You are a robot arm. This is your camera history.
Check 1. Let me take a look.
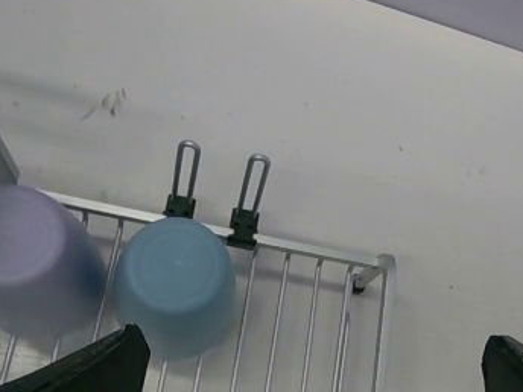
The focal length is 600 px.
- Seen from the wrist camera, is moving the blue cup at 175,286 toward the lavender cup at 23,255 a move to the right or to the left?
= left
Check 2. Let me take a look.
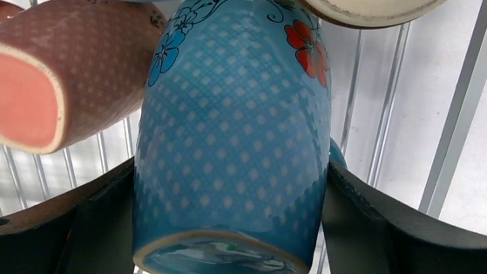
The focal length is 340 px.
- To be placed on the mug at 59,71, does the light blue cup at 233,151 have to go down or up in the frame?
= up
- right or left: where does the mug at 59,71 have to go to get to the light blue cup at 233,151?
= right
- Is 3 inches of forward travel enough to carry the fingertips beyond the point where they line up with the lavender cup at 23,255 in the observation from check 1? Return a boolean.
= False
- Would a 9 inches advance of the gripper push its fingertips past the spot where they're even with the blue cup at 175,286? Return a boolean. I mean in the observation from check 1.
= True
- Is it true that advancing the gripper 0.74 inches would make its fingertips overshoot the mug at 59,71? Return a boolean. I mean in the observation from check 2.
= True
